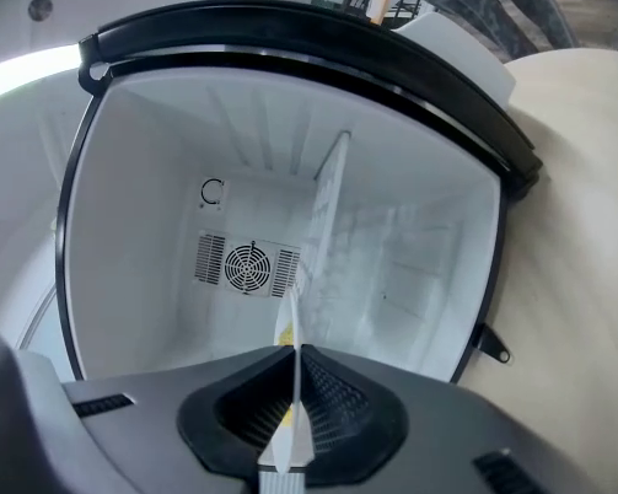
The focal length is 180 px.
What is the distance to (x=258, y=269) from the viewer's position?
32.0 cm

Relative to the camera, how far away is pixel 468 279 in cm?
17.2

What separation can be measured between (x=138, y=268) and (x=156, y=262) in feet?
0.143

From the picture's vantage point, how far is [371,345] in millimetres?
315

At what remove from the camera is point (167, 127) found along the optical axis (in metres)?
0.173

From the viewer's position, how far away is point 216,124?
0.177 m

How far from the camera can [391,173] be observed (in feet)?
0.728

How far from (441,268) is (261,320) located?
30.9 cm

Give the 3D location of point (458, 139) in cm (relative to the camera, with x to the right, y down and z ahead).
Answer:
(14.1, -10.3, 13.7)

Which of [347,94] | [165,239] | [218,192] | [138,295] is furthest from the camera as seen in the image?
[218,192]

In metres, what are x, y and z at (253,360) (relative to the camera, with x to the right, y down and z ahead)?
(-0.027, 0.055, 0.079)

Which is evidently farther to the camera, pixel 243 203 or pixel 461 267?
pixel 243 203

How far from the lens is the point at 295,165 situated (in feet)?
0.862

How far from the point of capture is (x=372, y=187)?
28.0 cm

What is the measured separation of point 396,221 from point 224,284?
1.115 feet

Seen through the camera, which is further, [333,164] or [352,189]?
[352,189]

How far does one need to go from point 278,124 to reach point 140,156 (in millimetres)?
165

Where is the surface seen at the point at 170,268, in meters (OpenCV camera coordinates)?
(-0.246, 0.036, 0.282)

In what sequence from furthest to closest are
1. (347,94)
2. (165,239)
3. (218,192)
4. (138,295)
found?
(218,192)
(165,239)
(138,295)
(347,94)

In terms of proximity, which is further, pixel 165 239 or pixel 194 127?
pixel 165 239

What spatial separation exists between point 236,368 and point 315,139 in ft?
0.687

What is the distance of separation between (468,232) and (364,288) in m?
0.213

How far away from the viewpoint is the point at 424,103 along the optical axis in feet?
0.395
